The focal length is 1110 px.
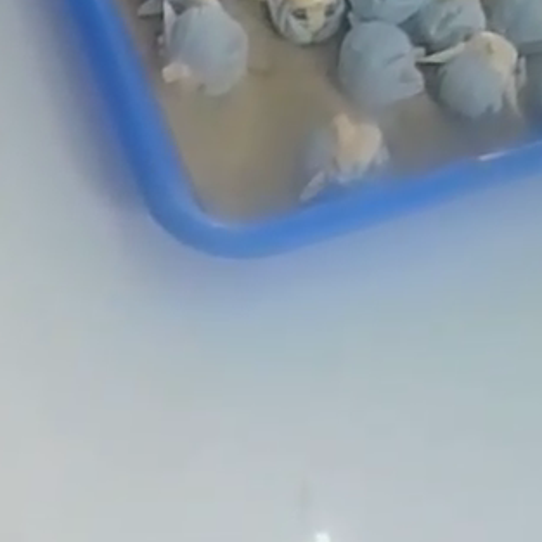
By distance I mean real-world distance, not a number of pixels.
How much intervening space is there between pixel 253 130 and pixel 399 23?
6.0cm

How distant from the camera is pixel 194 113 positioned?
35.7 centimetres

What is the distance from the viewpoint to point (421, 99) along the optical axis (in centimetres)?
36.0

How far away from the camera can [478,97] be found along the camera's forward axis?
0.356 m

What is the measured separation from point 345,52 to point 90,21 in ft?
0.269

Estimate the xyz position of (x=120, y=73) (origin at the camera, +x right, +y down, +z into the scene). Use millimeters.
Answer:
(-46, -61, 344)

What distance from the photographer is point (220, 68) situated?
355 mm

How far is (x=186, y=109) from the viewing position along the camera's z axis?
0.356 metres

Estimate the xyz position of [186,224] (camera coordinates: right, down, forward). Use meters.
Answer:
(-0.024, -0.013, 0.316)

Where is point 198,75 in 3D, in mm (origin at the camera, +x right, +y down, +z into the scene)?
(-23, -63, 354)

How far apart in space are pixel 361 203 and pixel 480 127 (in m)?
0.067

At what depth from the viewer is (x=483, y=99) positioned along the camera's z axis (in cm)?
35.6

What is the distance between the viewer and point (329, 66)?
363 millimetres

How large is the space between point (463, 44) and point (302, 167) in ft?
0.232

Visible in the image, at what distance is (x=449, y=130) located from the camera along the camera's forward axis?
36.4cm

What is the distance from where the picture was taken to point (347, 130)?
0.329 m
